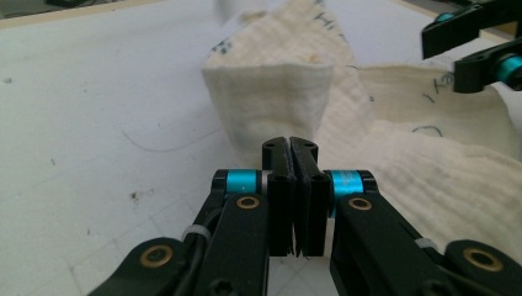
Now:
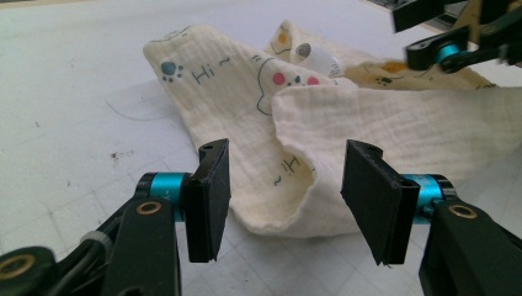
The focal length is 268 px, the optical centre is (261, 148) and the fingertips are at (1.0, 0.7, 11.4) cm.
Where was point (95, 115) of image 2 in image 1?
[112, 147]
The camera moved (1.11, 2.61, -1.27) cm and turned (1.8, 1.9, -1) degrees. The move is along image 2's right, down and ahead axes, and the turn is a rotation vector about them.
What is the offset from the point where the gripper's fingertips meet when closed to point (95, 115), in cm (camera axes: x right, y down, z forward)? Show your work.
Match in image 1: (112, 147)
Lens distortion: small
Without the rotation = (112, 147) rotated by (-1.8, -1.9, 1) degrees = (100, 153)
Parallax in y = 153 - 115 = 38 px
Pixels from centre = 153 - 148 = 5 px
Depth = (focal length × move down - pixels from centre × move ahead) / parallax = (268 × 2.61 - 5 × (-1.27)) / 38 = (699.48 - (-6.35)) / 38 = 705.83 / 38 = 18.6 cm
Right of the camera = (x - centre x) × depth / focal length = (95 - 261) × 18.6 / 268 = -11.5 cm
Down from the camera = (y - centre y) × depth / focal length = (115 - 148) × 18.6 / 268 = -2.3 cm
Offset = (right, down, depth) - fingertips = (-11.5, -2.3, 18.6) - (1.0, 0.7, 11.4) = (-12.5, -3.0, 7.2) cm
Between the fingers? no
